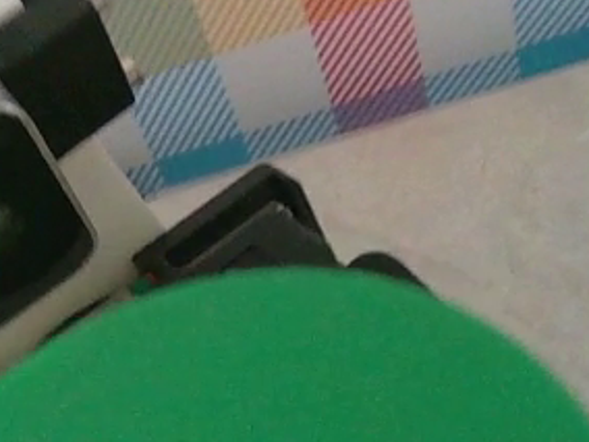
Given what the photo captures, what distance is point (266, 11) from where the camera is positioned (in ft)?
2.251

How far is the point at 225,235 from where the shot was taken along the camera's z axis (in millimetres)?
153

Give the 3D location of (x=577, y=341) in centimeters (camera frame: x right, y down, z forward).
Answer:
(16.2, 6.9, 49.4)

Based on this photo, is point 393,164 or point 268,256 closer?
point 268,256

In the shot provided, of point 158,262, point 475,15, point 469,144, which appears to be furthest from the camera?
point 475,15

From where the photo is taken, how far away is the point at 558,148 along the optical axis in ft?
2.031

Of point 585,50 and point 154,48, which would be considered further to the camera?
point 585,50

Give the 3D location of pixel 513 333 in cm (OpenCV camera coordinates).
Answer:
(12.9, 6.6, 50.9)

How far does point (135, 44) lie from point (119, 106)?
0.594m

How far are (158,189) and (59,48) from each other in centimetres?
68.9

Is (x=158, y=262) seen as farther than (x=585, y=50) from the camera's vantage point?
No

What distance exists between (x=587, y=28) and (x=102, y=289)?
0.692 m

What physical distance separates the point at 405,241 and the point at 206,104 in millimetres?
247

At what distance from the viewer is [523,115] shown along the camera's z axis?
0.658m

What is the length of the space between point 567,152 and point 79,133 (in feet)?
1.800

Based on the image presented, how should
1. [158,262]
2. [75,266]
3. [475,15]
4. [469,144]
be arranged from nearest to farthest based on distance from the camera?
[75,266] → [158,262] → [469,144] → [475,15]

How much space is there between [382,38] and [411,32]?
0.085ft

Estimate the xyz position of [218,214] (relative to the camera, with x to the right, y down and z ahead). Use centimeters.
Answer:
(-1.5, -0.1, 15.4)

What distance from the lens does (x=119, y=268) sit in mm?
156

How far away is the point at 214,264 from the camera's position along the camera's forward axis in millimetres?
144

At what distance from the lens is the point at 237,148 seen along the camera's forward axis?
77.0cm

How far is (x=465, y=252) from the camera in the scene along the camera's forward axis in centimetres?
56.6

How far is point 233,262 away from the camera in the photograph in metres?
0.142
